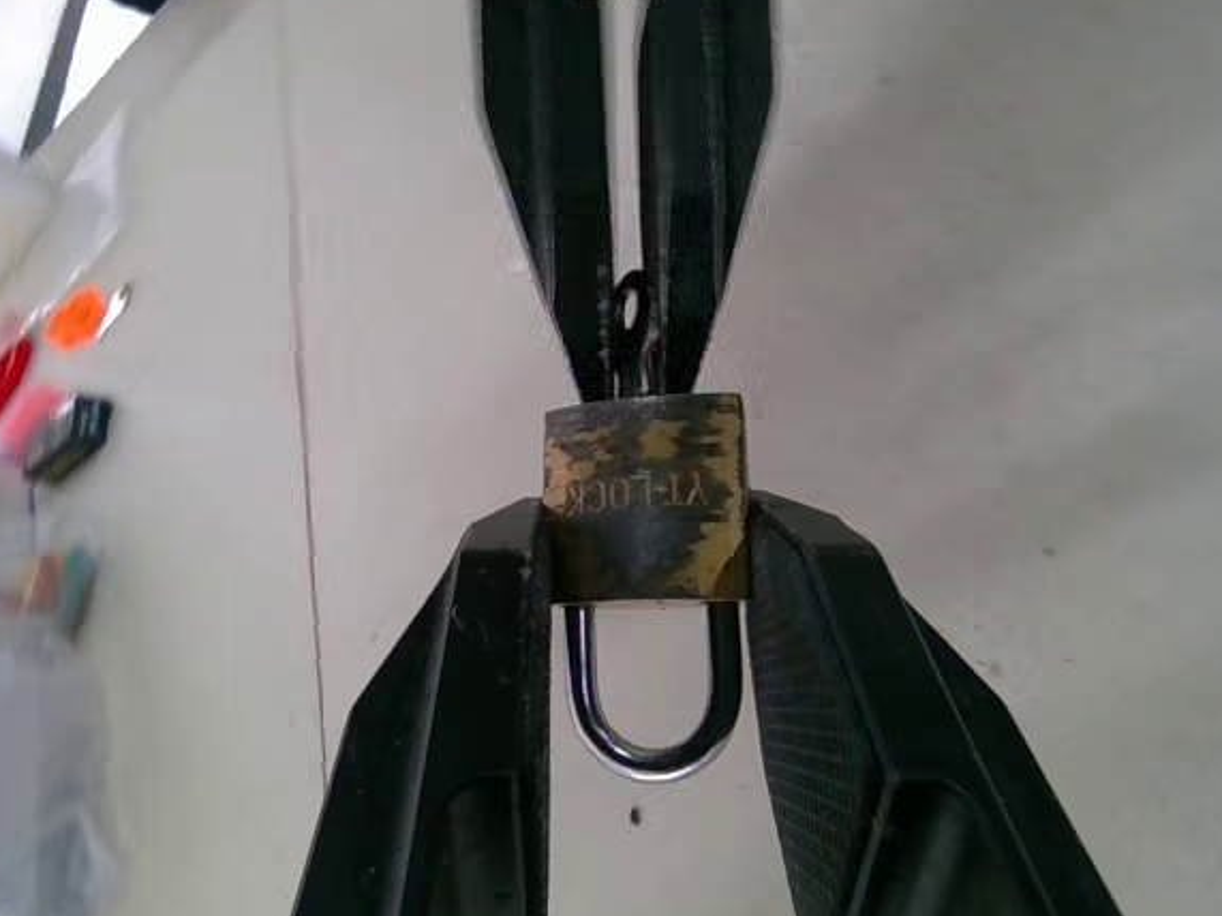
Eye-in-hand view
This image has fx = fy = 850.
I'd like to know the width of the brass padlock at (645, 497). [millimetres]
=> Probably around 23 millimetres.
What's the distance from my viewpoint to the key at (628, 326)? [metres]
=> Approximately 0.106 metres.
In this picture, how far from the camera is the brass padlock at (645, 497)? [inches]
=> Somewhere near 3.7 inches.
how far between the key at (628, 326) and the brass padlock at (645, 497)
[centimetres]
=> About 2.4 centimetres, straight-line.
